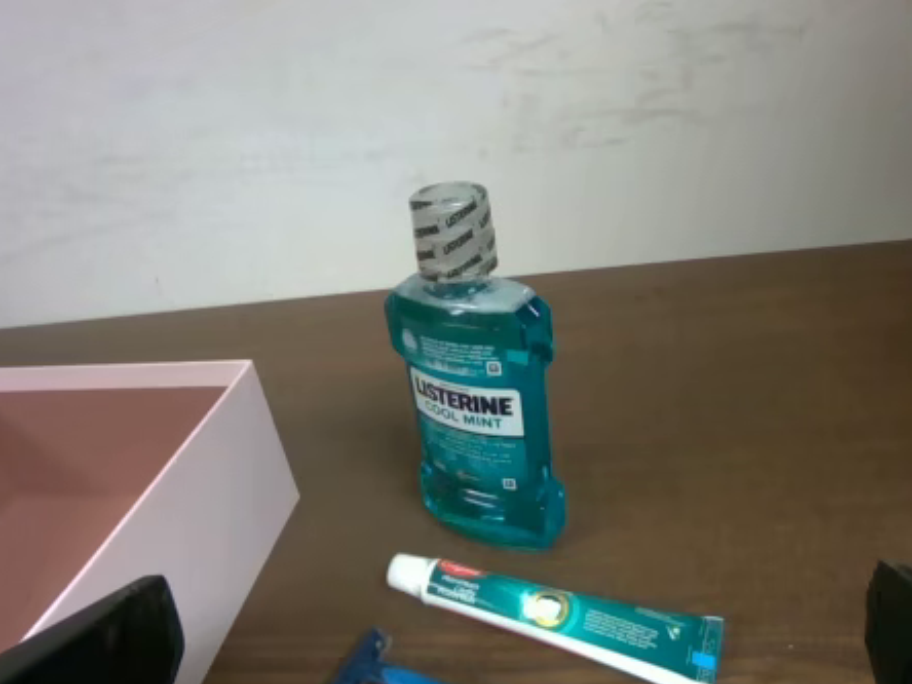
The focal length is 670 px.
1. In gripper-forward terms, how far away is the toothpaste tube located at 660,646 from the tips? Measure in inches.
4.8 inches
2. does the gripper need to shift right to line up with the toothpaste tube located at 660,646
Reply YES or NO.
YES
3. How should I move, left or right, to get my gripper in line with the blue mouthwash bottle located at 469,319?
left
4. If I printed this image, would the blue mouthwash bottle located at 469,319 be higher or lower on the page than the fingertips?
higher
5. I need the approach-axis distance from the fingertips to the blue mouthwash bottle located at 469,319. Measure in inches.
6.9 inches
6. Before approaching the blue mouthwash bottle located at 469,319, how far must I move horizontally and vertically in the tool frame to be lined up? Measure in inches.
0.5 inches left, 0.8 inches down
